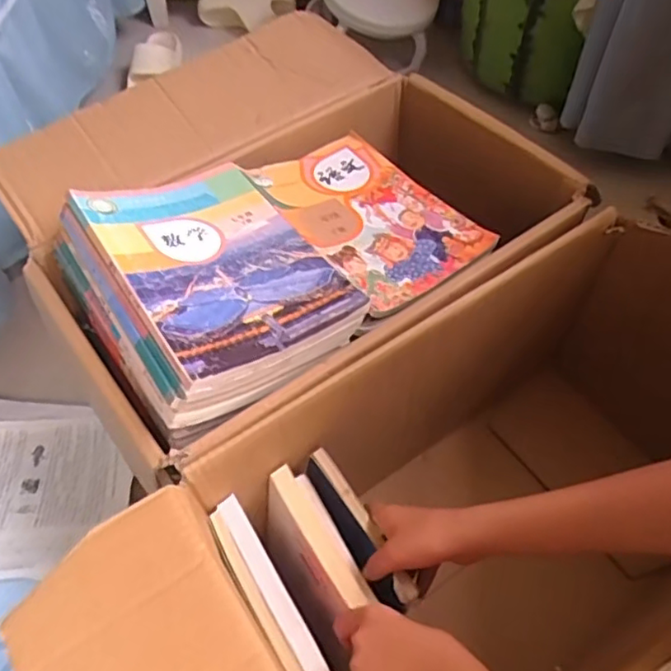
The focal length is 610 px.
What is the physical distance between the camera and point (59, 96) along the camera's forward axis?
1.080m

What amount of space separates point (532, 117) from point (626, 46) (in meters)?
0.193

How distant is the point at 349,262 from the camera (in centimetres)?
64.5

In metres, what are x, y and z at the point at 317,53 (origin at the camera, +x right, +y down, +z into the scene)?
(-0.023, -0.371, 0.803)

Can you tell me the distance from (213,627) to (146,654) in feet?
0.150

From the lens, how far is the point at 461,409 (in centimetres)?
79.6

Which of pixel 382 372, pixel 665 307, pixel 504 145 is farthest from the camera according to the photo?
pixel 504 145

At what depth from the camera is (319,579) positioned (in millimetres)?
538

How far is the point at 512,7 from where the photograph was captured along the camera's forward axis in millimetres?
1080

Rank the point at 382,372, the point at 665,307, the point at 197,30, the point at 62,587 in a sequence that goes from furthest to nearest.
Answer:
1. the point at 197,30
2. the point at 665,307
3. the point at 382,372
4. the point at 62,587

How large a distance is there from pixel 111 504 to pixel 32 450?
13.9cm

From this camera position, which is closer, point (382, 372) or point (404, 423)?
point (382, 372)

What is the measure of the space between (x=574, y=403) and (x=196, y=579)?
21.91 inches

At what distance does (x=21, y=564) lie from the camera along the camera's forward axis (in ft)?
2.339

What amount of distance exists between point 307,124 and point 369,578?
0.540m

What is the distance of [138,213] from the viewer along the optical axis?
0.620 m

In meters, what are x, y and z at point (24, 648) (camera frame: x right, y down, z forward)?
(-0.205, 0.206, 0.400)

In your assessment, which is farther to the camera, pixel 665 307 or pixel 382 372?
pixel 665 307

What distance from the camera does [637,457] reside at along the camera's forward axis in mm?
797

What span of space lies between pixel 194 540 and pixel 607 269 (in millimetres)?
513

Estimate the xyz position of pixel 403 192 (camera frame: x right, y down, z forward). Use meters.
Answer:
(0.082, -0.173, 0.735)

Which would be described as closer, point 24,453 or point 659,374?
point 659,374

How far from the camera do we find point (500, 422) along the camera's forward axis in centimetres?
81.8
